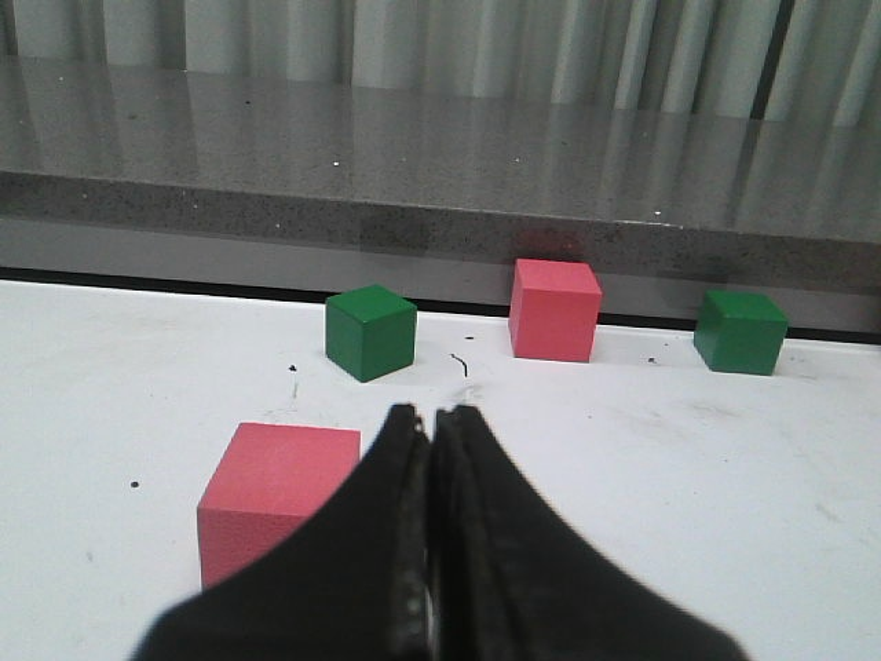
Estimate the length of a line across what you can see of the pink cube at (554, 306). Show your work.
Real size ≈ 7.8 cm
Opposite edges: (551, 358), (558, 262)
Size in pixels = sqrt((558 - 551)^2 + (358 - 262)^2) = 96 px
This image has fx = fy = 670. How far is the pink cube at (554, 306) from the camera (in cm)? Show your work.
Depth = focal length * real size / size in pixels = 670 * 7.8 / 96 = 54.4 cm
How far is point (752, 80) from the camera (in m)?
1.115
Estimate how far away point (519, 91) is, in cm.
116.0
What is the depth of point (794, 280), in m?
0.569
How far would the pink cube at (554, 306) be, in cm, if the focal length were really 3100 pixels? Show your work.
Depth = focal length * real size / size in pixels = 3100 * 7.8 / 96 = 251.9 cm
